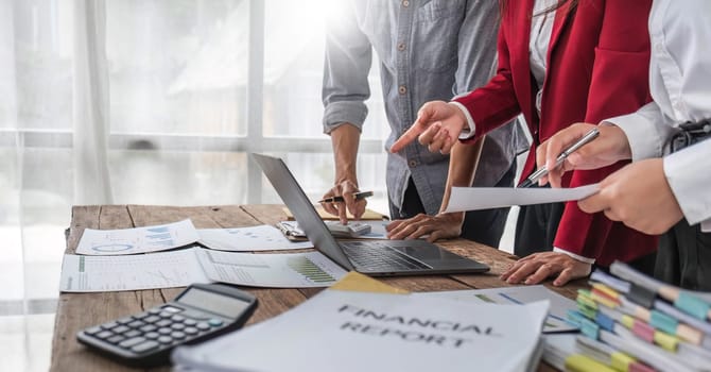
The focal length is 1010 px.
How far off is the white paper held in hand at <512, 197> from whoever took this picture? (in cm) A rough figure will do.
around 128cm
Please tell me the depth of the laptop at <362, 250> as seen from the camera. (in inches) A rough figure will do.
around 65in
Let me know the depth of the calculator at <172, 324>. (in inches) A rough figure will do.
around 45in
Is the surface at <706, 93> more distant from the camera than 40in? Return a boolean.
true
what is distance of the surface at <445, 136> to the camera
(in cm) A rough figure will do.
around 174cm
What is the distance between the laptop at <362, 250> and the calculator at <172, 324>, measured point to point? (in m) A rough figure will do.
around 0.55m
